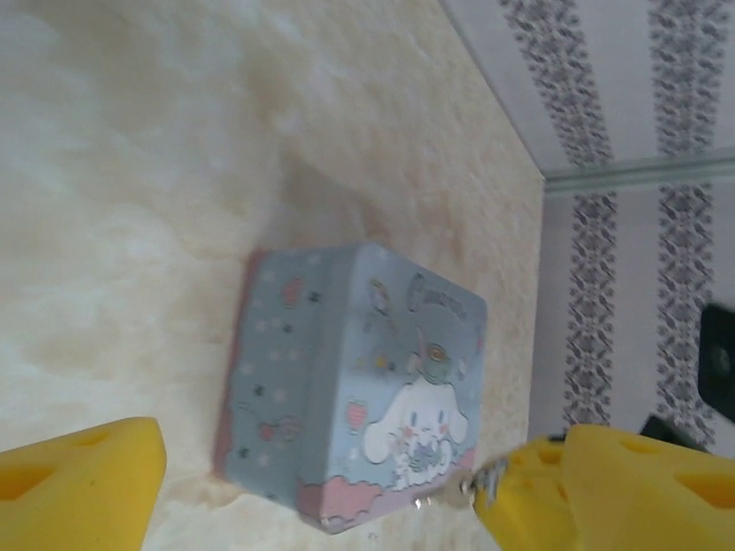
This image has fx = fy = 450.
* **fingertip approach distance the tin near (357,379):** 3.6in
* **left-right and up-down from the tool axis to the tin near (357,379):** 0.1in left, 2.2in down
